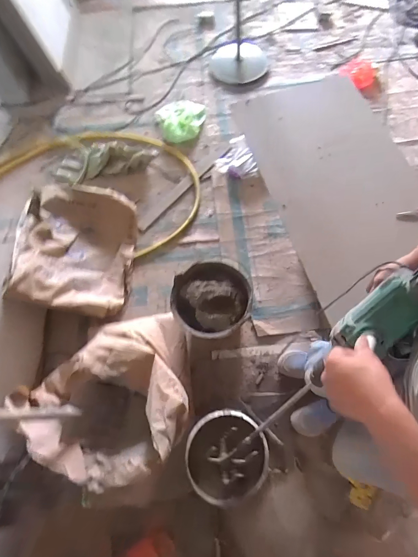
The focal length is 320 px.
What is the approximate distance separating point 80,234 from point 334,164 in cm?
117.3

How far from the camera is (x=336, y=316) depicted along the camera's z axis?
1.116 m

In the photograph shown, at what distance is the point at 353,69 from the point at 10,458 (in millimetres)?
2591

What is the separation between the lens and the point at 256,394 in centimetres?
129.2

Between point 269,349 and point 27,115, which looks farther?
point 27,115

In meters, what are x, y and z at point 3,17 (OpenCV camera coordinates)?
(-1.009, -1.298, 1.707)

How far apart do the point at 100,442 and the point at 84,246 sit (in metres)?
0.831

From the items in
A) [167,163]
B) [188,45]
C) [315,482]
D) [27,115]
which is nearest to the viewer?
[315,482]

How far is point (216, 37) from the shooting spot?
2.244 metres

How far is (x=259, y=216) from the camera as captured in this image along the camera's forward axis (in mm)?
1596

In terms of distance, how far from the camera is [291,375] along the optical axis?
1.292m

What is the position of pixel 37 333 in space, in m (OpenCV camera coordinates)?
(-0.704, 0.232, 1.406)

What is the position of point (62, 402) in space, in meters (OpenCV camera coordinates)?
(-0.500, 0.433, 1.158)

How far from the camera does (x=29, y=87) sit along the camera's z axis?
2033 millimetres

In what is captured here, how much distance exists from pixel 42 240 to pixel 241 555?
54.20 inches

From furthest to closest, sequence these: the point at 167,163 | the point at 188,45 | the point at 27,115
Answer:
the point at 188,45 > the point at 27,115 > the point at 167,163

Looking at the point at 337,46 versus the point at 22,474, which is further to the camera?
the point at 337,46

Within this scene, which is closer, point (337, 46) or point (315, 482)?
point (315, 482)

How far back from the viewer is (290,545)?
41.51 inches

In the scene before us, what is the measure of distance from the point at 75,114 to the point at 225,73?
942 mm

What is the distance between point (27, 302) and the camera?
4.417 ft

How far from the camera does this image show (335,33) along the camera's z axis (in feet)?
7.214

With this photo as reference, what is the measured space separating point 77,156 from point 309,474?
1.936 m
